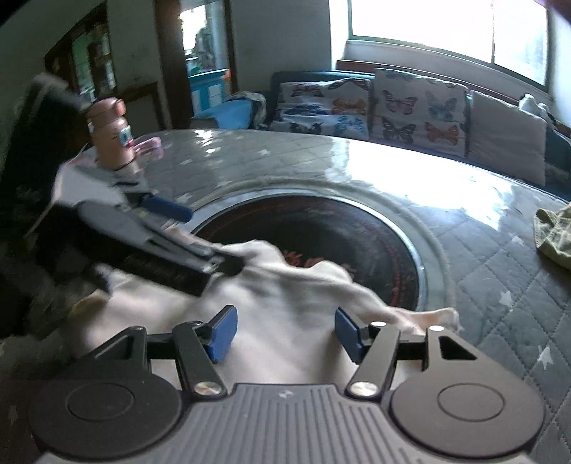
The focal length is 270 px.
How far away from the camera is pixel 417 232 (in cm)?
26.0

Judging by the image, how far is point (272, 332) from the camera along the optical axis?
163 millimetres

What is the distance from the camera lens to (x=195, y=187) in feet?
1.16

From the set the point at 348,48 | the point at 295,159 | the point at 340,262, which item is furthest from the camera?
the point at 348,48

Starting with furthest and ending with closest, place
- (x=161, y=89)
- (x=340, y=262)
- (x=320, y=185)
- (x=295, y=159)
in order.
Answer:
(x=161, y=89) > (x=295, y=159) > (x=320, y=185) > (x=340, y=262)

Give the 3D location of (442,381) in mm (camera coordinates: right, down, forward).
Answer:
(40, 34, 53)

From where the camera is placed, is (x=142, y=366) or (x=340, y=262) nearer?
(x=142, y=366)

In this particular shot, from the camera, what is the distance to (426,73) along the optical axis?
62.83 inches

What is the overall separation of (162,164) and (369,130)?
1400 millimetres

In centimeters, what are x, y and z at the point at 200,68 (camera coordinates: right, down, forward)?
(-123.6, -256.2, 304.1)

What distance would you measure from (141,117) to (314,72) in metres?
2.00

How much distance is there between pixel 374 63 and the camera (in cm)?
159.5

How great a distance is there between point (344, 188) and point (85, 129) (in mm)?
4279

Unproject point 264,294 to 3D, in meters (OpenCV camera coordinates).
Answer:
(-0.015, 0.034, 0.187)

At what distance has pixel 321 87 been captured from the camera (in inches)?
57.93

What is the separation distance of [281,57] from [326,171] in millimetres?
1802

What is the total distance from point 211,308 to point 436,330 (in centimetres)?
14.5

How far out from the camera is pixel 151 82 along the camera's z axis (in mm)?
2071

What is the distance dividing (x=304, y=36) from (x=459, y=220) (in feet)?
6.21

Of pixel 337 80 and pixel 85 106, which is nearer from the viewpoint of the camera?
pixel 337 80

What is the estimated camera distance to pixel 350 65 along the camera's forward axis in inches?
64.09

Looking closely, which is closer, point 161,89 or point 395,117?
point 395,117

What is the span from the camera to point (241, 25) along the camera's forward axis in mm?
1518
